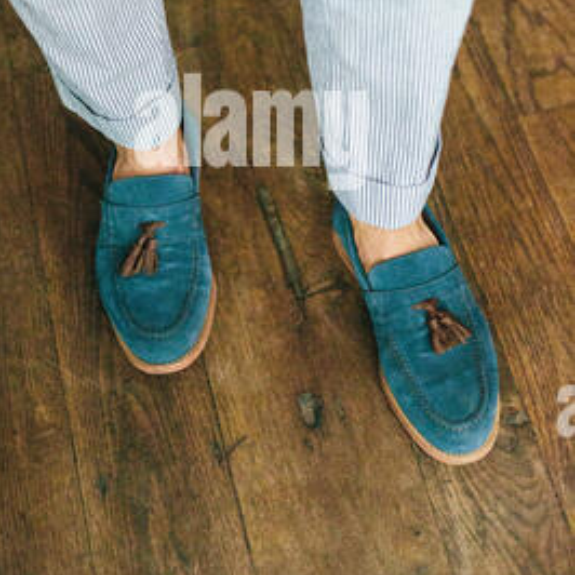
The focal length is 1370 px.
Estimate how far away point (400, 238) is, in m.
1.195
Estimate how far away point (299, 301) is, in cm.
123.5
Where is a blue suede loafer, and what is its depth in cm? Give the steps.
Location: (431, 346)
Endpoints: (338, 202), (476, 459)
Size in the image = sqrt((476 - 338)**2 + (459 - 202)**2) = 292 px
True size ~ 25.0 cm
Depth = focal length * true size / size in the image = 1370 * 25.0 / 292 = 117.3 cm
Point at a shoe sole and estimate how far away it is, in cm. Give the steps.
Location: (407, 422)
Endpoints: (333, 232), (463, 463)
Size in the image = sqrt((463 - 333)**2 + (463 - 232)**2) = 265 px
True size ~ 22.1 cm
Depth = focal length * true size / size in the image = 1370 * 22.1 / 265 = 114.3 cm
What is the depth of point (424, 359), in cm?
116.9
